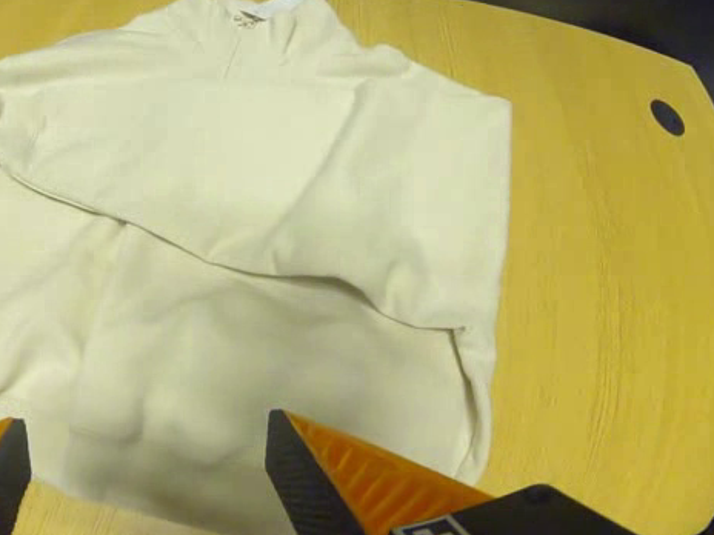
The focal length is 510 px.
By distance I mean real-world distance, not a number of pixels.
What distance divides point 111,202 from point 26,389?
165 mm

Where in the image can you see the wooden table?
(636,312)

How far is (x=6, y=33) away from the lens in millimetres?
396

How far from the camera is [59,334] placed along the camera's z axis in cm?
26.1

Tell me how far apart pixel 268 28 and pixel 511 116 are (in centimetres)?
26.0

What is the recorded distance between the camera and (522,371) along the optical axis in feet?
1.094

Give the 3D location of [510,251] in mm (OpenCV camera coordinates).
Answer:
(122, -10, 374)

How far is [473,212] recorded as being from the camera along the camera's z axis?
0.369 m

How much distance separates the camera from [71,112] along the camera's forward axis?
350 millimetres

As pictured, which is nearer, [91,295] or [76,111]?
[91,295]

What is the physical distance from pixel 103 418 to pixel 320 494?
199 mm

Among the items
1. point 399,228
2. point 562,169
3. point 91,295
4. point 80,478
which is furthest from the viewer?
point 562,169

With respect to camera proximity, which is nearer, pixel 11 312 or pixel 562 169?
pixel 11 312

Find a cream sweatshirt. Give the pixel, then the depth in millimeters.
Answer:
(174, 251), 315 millimeters

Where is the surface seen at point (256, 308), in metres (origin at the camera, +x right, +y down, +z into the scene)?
(-0.062, 0.029, 0.303)

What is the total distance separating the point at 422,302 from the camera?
0.329 meters

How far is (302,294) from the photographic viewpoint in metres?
0.319

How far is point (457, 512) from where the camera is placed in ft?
0.310

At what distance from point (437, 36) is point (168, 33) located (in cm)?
29.1
